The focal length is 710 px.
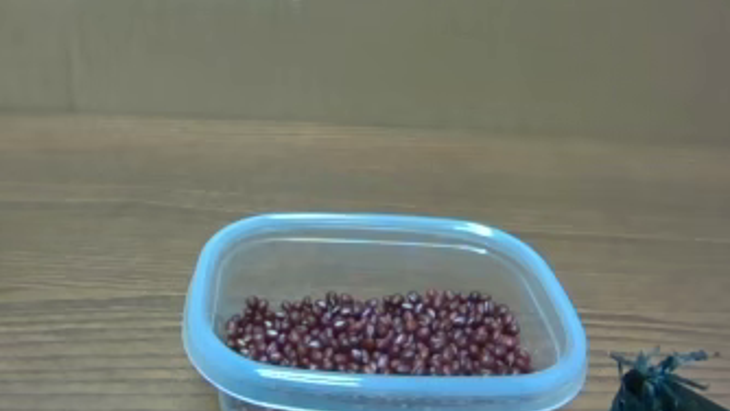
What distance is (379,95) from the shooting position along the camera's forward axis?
0.625m

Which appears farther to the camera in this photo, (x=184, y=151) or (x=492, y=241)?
(x=184, y=151)

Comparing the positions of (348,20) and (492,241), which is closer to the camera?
(492,241)

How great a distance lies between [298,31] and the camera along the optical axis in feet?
1.935

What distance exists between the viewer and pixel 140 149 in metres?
0.553

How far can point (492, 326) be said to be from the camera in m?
0.342

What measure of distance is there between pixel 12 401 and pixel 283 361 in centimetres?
12.8

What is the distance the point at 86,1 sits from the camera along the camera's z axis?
0.558m

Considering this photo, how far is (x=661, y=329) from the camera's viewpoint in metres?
0.428

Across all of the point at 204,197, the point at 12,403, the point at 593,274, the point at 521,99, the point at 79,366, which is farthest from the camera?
the point at 521,99

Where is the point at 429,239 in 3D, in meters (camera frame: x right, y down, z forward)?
(0.030, 0.016, 0.358)

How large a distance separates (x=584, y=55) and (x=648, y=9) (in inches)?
2.38

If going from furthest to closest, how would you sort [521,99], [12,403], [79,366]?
[521,99], [79,366], [12,403]

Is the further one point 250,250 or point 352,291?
point 352,291

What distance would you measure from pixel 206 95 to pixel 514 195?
0.272 m

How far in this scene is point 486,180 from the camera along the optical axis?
566 mm

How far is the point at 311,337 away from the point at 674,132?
0.460 metres

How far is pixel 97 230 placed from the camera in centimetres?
44.7

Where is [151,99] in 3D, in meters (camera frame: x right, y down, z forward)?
(-0.189, -0.094, 0.606)

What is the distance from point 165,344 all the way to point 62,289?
78 mm

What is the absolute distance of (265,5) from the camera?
575mm

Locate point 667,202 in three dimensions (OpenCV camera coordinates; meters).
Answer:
(0.222, -0.004, 0.563)

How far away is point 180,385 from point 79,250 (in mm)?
134
